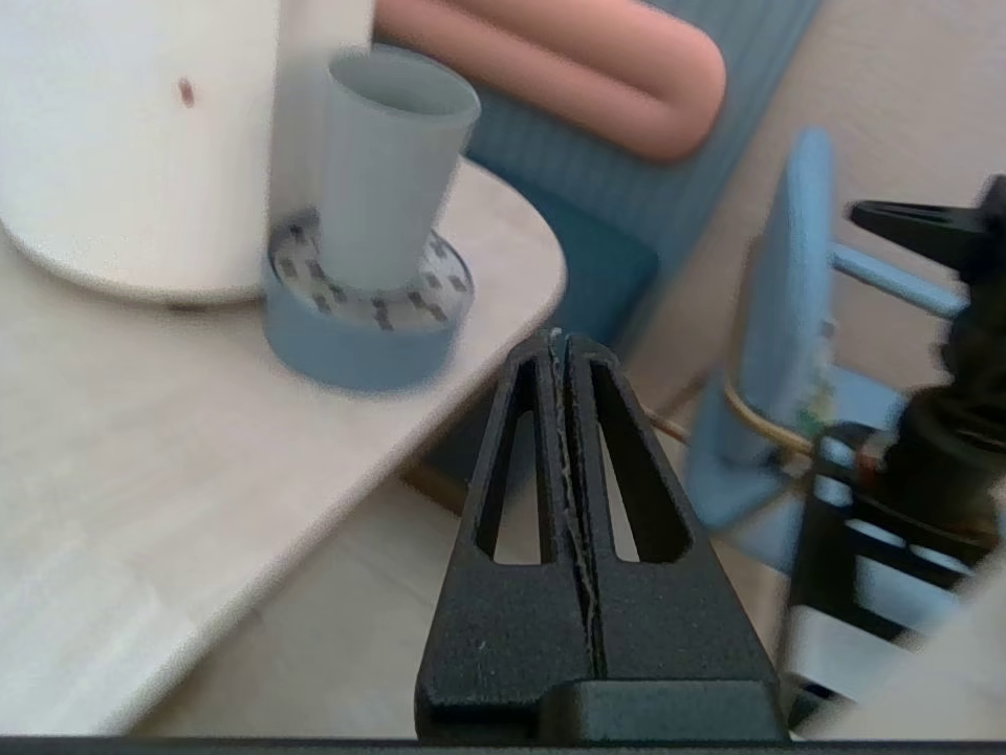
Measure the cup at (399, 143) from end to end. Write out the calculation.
Actual size ≈ 12.6 cm
Endpoints: (388, 289), (406, 51)
Size in pixels = √((406 − 388)² + (289 − 51)²) = 239 px
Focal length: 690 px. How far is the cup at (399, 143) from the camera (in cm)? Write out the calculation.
Depth = focal length × actual size / size in pixels = 690 × 12.6 / 239 = 36.4 cm
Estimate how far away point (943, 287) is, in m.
1.150
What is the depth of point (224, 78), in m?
0.320
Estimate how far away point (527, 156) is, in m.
1.357
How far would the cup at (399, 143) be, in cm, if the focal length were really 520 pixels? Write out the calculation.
Depth = focal length × actual size / size in pixels = 520 × 12.6 / 239 = 27.4 cm
